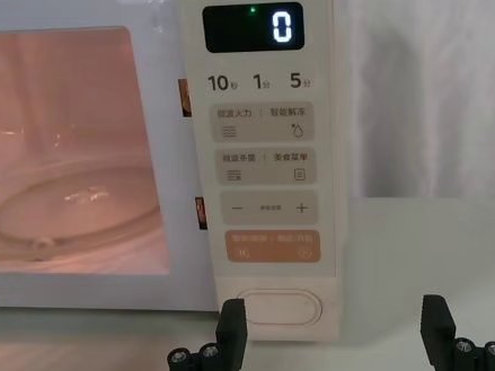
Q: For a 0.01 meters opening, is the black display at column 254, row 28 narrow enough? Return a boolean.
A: False
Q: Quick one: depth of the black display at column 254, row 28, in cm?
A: 23.1
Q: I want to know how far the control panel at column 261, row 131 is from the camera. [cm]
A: 25.0
